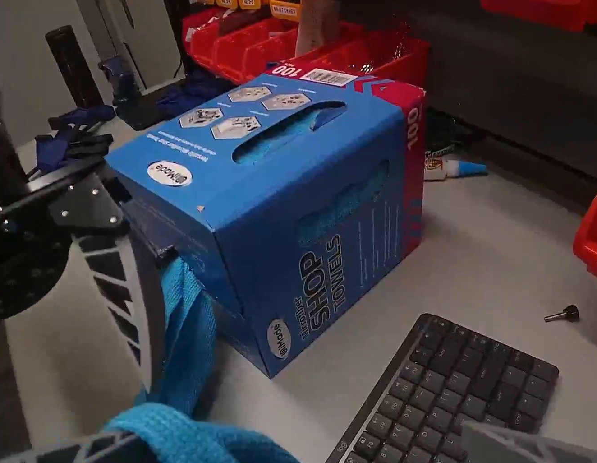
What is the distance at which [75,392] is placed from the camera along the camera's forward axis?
1.391 ft

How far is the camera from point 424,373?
35.2 centimetres

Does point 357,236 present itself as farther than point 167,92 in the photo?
No

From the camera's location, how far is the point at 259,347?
1.207 ft

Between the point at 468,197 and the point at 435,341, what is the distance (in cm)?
25.9

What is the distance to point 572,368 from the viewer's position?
353mm

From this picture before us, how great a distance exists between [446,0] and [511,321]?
38.4cm

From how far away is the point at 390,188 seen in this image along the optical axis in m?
0.41

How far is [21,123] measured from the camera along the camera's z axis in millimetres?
2245

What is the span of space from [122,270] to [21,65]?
8.242ft

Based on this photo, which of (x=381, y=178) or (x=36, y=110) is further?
(x=36, y=110)

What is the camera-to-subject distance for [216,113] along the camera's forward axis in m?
0.43

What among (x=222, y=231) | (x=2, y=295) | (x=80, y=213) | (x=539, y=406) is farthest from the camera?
(x=539, y=406)

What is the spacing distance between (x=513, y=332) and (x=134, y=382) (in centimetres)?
37.7

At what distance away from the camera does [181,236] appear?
13.59 inches

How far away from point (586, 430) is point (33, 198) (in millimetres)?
403

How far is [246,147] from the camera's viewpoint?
0.37 meters

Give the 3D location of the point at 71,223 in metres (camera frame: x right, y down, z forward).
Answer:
(-0.091, -0.005, 0.175)

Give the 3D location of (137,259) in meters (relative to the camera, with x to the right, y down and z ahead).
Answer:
(-0.062, 0.010, 0.169)

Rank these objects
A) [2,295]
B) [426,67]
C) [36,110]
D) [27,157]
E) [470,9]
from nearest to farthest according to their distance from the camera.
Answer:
[2,295]
[470,9]
[426,67]
[27,157]
[36,110]

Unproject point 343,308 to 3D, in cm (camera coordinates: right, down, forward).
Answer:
(4.5, 7.5, 43.8)

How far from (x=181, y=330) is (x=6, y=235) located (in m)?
0.18

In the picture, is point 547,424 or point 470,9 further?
point 470,9
